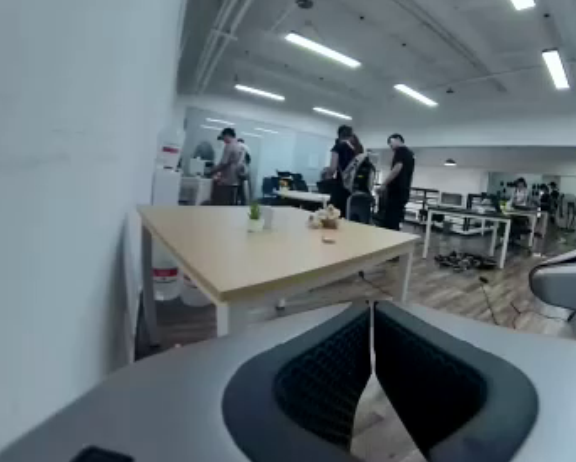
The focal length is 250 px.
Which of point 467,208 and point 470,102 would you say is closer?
point 467,208

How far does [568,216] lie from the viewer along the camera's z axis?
10.948ft

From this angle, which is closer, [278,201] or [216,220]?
[216,220]

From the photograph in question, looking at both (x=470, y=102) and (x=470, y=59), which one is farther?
(x=470, y=102)

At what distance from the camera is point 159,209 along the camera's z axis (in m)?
1.240

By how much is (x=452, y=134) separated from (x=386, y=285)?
13.603ft

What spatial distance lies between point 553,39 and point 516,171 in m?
2.898

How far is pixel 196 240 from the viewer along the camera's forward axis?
2.790 feet

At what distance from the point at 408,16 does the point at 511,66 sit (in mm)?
2189

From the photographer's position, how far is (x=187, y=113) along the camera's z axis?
203.67 inches

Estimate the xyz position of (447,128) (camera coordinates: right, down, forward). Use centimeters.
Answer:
(341.5, -218.7, 449.7)

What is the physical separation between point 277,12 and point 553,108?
18.077ft

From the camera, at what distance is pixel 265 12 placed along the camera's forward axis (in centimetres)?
333.2

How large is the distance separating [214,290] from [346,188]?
2.279 m

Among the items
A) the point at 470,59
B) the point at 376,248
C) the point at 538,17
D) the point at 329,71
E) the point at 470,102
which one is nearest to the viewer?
the point at 376,248

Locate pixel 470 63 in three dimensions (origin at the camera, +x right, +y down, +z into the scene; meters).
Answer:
(3.033, -2.878, 2.984)

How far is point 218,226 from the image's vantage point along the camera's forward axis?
106.6cm

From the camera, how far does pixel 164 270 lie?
6.223 feet

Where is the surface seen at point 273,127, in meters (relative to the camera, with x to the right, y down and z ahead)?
(-0.402, -2.291, 5.535)

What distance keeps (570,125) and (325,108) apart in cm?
544.7

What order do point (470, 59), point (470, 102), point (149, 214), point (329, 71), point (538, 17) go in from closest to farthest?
point (149, 214)
point (538, 17)
point (470, 59)
point (470, 102)
point (329, 71)

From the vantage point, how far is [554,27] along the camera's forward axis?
137.2 centimetres

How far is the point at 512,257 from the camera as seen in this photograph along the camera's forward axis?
3.201 meters
